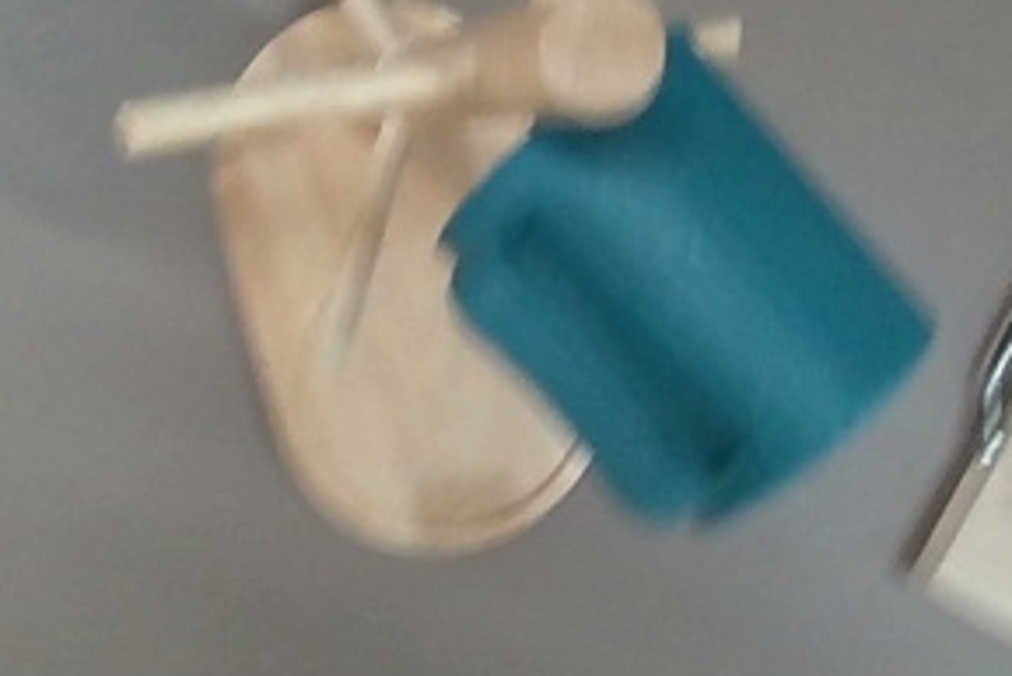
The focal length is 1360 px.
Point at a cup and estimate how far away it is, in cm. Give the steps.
Position in the image: (688, 295)
Endpoints: (550, 404), (811, 181)
Size in pixels = √((811 - 550)² + (404 - 181)²) = 343 px
Real size ≈ 7.9 cm
Depth = focal length × real size / size in pixels = 1360 × 7.9 / 343 = 31.3 cm
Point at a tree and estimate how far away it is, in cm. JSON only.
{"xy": [369, 404], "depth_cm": 53.4}
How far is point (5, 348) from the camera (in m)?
0.508
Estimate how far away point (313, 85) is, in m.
0.281
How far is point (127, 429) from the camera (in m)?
0.523
